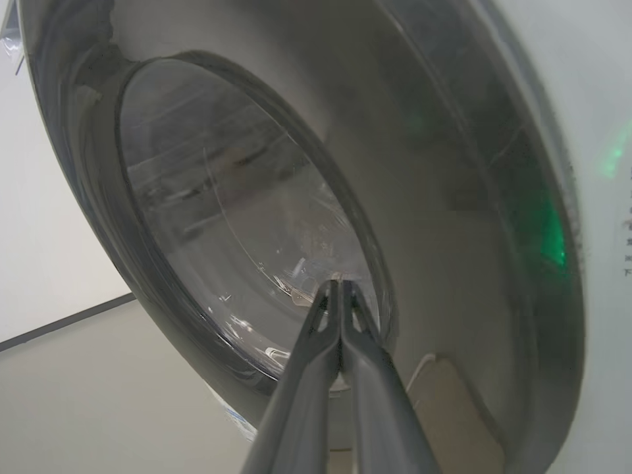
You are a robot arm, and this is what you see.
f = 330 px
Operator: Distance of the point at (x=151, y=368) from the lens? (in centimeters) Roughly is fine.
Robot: About 92 cm
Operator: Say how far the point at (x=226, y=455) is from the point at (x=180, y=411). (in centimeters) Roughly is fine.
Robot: About 20 cm
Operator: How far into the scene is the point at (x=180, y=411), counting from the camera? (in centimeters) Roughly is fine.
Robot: About 75 cm
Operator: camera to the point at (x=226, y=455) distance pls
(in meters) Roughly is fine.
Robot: About 0.61 m
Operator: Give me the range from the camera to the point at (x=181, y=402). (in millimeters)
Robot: About 774 mm
